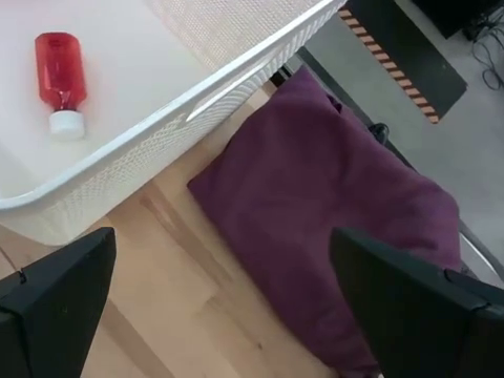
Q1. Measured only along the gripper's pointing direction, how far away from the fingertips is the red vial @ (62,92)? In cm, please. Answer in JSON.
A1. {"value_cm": 23.3}

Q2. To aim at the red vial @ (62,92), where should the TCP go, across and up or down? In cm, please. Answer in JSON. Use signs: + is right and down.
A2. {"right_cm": -14.1, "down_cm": -2.9}

